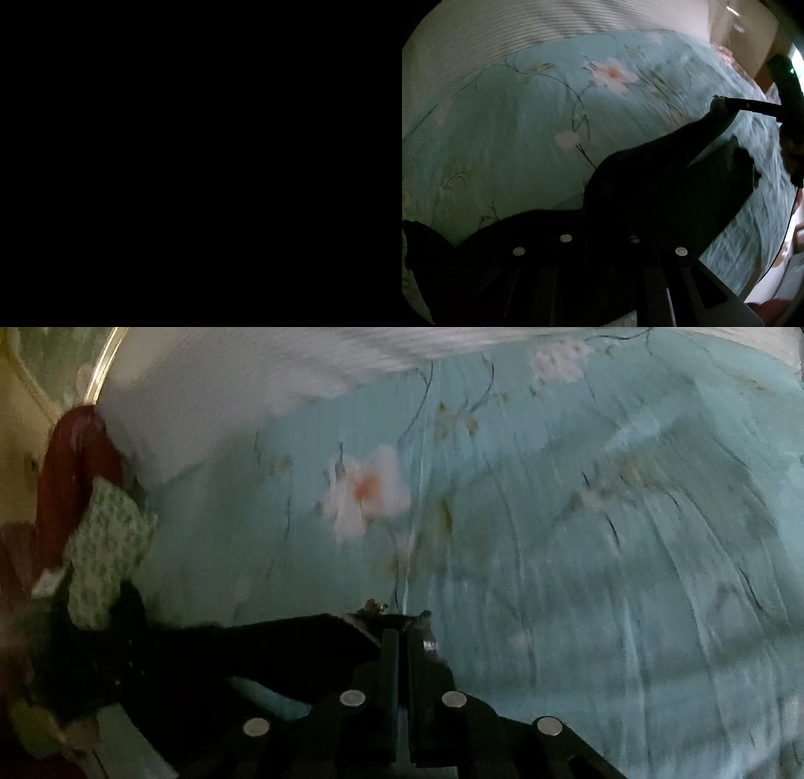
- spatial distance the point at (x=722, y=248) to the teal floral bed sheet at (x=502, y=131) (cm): 37.8
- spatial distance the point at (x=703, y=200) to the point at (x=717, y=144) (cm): 12.3
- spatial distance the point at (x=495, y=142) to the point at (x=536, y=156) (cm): 7.4
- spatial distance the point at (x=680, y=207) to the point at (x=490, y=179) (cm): 25.4
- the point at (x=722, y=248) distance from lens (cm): 15.7
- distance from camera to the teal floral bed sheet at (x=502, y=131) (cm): 19.2
